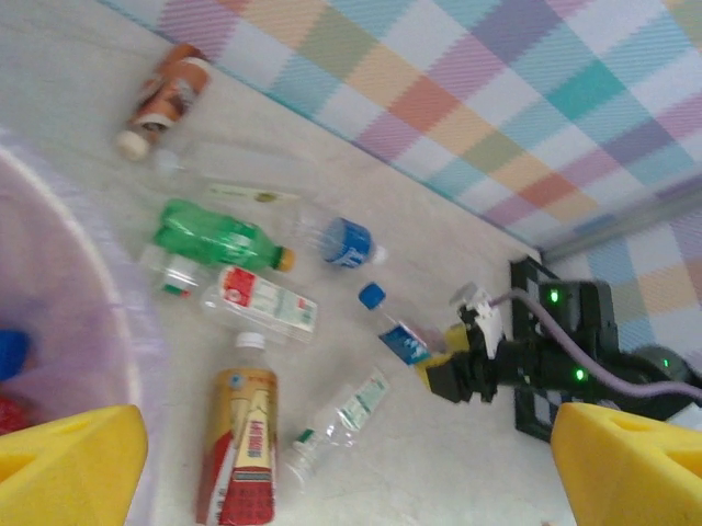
Between the bin at [104, 318] and the point at [123, 408], what's the distance? 84 mm
Which is the closer of the two, the bin at [104, 318] or the point at [110, 31]? the bin at [104, 318]
Please tell me the depth of the point at [460, 447] as seen from the camera. 649 mm
depth of the point at [123, 408] 86 mm
Can you tell how far the point at [82, 119] is from the camera? 484 mm
What distance separates the point at [110, 31] from the point at [82, 119]? 150 mm
Now determine: the point at [100, 38] or the point at [340, 193], which is farther from the camera? the point at [340, 193]
